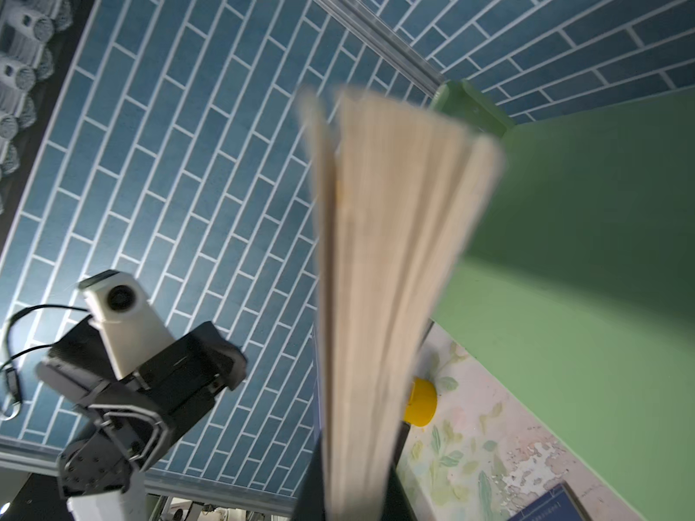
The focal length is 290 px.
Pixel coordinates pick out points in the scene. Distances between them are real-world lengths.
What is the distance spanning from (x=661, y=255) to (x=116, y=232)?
0.725 m

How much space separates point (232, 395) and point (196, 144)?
0.515 metres

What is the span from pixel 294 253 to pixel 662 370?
1.907ft

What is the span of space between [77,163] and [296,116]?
398 millimetres

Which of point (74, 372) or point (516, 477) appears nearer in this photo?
point (74, 372)

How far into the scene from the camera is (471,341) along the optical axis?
23.3cm

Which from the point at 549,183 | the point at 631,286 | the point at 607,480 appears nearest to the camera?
the point at 607,480

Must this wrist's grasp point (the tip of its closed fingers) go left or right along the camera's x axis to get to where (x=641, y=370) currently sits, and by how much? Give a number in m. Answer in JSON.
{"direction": "right", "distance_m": 0.142}

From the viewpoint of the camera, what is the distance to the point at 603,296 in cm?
16.7

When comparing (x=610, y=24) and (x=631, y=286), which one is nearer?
(x=631, y=286)

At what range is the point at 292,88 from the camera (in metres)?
0.590

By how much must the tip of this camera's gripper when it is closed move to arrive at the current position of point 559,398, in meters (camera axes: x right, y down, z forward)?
(0.121, 0.019, 0.071)

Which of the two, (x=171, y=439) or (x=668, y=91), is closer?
(x=171, y=439)

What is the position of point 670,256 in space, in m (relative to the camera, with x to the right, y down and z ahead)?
(0.163, -0.002, 0.149)

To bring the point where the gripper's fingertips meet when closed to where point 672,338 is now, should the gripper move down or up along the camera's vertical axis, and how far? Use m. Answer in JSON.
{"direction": "up", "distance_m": 0.021}

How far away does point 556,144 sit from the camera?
24.5cm

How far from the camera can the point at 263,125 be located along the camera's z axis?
587 millimetres

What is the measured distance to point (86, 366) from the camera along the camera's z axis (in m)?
0.256

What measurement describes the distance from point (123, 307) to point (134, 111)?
45.8cm

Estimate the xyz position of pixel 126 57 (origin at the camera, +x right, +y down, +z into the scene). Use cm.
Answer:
(-37.9, -32.5, 51.5)

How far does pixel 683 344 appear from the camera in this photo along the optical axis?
0.131 m

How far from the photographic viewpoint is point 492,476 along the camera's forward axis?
443 mm

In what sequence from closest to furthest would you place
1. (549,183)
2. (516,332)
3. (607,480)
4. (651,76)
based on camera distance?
1. (607,480)
2. (516,332)
3. (549,183)
4. (651,76)

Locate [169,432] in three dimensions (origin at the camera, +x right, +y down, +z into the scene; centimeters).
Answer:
(-13.4, 12.1, 21.4)

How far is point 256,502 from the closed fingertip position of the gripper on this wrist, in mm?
857

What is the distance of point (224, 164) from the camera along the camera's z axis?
0.582m

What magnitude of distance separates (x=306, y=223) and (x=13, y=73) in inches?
20.34
